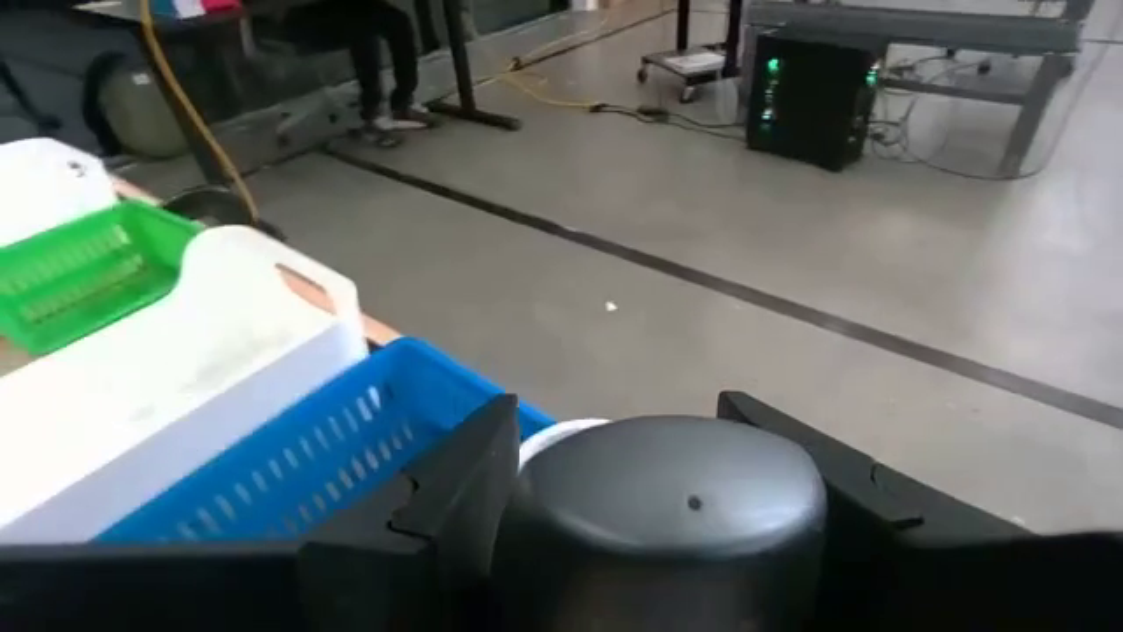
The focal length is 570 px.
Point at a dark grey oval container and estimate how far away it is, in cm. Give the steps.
Pixel: (676, 483)
Opposite edges: (502, 524), (825, 524)
Size in pixels = 825 - 502 = 323 px
True size ≈ 3.7 cm
Depth = focal length · true size / size in pixels = 570 · 3.7 / 323 = 6.5 cm
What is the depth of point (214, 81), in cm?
260.6
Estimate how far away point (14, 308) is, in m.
0.368
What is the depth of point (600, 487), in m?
0.066
